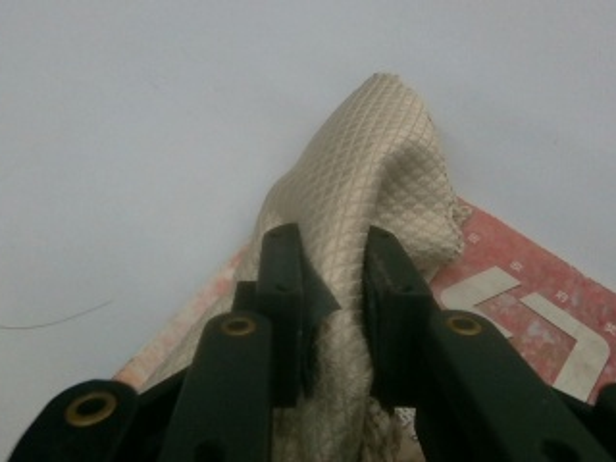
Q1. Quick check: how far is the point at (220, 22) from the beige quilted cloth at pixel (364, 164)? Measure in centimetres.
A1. 12.6

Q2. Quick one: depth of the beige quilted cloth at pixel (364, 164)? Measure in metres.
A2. 0.089

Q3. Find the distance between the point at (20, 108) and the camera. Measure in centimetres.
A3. 15.6

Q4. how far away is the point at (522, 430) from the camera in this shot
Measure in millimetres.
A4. 48

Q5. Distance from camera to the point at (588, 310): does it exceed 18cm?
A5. nope

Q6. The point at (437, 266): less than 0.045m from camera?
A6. nope

